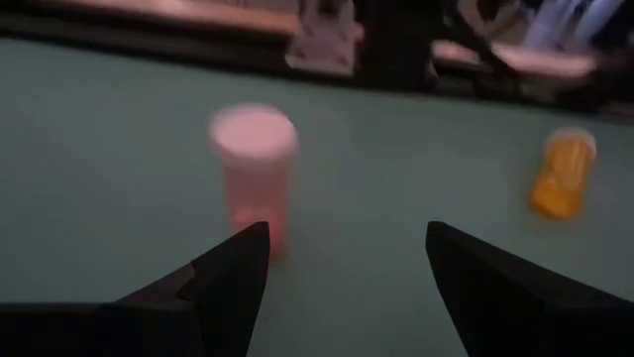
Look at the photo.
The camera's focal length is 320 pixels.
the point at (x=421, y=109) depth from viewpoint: 9 inches
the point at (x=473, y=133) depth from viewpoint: 8 inches
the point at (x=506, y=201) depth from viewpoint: 6 inches
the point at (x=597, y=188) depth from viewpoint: 7 inches
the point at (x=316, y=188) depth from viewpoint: 6 inches
